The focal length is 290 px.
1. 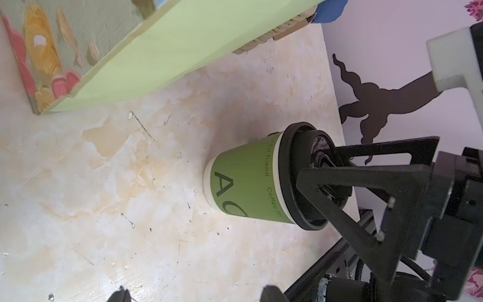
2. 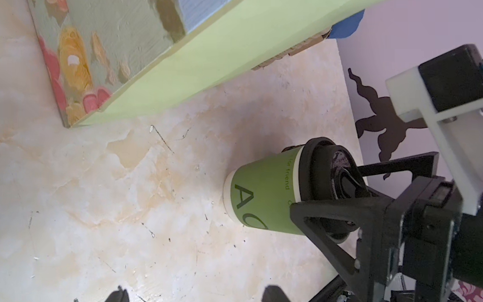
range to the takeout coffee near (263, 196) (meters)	0.283
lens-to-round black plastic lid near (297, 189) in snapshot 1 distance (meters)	0.239
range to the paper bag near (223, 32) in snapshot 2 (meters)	0.117
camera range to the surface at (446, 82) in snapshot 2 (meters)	0.194
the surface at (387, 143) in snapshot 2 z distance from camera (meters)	0.714
